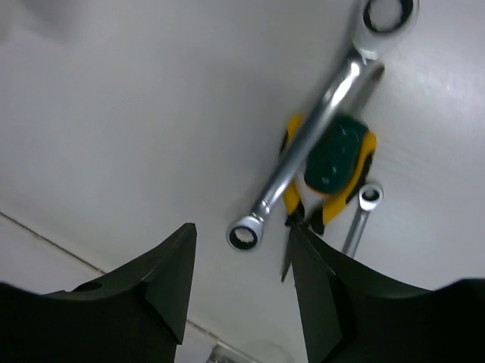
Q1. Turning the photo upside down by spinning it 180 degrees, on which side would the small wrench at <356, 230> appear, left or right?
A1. left

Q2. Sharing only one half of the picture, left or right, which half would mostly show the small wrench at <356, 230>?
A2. right

